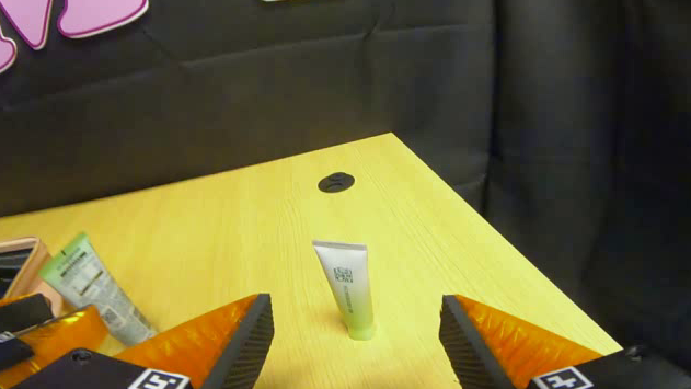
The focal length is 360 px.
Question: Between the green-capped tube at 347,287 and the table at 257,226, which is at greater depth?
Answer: table

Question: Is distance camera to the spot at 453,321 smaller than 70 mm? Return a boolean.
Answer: false

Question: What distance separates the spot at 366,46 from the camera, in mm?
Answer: 533

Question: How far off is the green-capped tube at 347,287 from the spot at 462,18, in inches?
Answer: 23

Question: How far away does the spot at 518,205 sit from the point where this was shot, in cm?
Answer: 72

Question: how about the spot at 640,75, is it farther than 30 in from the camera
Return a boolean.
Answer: false

